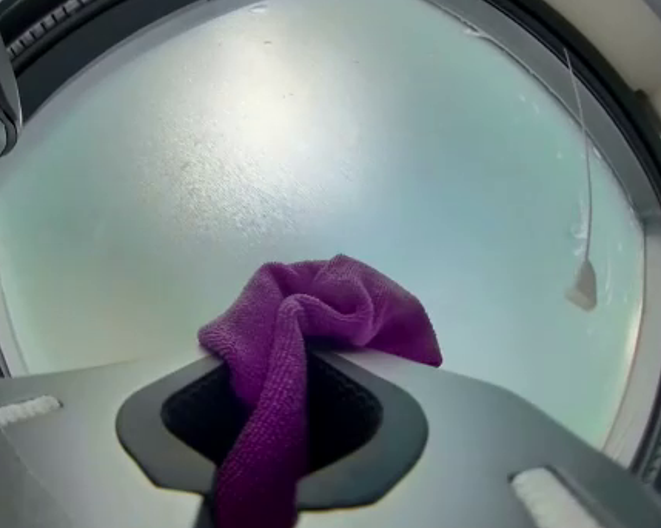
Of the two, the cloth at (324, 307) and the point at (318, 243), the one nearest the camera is the cloth at (324, 307).
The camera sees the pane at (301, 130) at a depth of one hundred sixty-two millimetres.
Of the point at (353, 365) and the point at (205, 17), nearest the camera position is the point at (353, 365).
